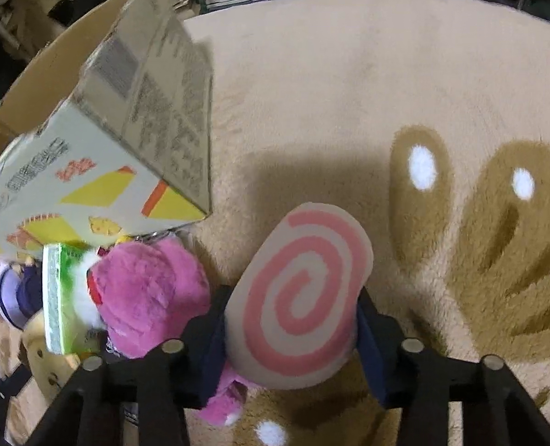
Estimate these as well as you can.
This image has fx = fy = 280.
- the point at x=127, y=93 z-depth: 10.4 cm
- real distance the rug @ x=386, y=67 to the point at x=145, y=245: 20.6 cm
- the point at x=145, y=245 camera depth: 13.9 cm
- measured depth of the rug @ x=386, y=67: 18.1 cm
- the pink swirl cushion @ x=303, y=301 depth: 9.8 cm
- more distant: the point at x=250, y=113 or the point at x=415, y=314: the point at x=250, y=113
